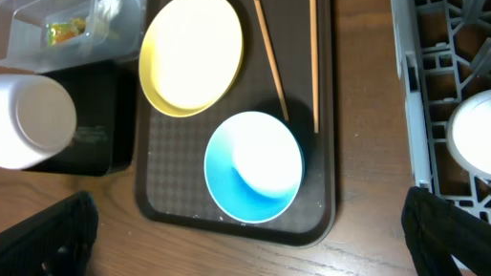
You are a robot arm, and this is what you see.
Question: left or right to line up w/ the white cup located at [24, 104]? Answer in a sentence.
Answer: With respect to the fingers, the white cup located at [24, 104] is located on the left.

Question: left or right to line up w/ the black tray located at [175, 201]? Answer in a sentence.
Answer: With respect to the fingers, the black tray located at [175, 201] is located on the left.

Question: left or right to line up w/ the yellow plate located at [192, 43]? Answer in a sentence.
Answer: With respect to the fingers, the yellow plate located at [192, 43] is located on the left.

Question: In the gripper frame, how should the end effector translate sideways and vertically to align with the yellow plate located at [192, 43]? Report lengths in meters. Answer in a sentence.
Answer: Aligning the claw with the yellow plate located at [192, 43] in the gripper's own frame takes 0.078 meters to the left and 0.039 meters down.

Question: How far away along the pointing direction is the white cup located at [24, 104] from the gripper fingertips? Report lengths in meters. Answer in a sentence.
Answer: Moving straight along its axis, the tool tip reaches the level of the white cup located at [24, 104] after 0.239 meters.

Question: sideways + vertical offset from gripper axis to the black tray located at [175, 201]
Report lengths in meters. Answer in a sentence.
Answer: To center the black tray located at [175, 201] on the tool axis, the gripper moves 0.098 meters to the left and 0.236 meters down.

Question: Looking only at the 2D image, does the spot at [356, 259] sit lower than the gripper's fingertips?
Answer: Yes.

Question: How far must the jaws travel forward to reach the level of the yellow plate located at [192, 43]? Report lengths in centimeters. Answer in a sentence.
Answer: The yellow plate located at [192, 43] lies ahead of the gripper tips, along the gripper axis, by 38.1 centimeters.

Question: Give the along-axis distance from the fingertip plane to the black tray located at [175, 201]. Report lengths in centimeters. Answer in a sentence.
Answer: The forward distance from the fingertips along the tool axis to the black tray located at [175, 201] is 26.7 centimeters.

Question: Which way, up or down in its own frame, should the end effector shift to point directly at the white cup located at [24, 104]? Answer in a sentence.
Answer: In the tool frame, pointing straight at the white cup located at [24, 104] requires the gripper to move down.

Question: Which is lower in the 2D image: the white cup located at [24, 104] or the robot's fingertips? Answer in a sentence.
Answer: In the 2D image, the robot's fingertips appear lower than the white cup located at [24, 104].

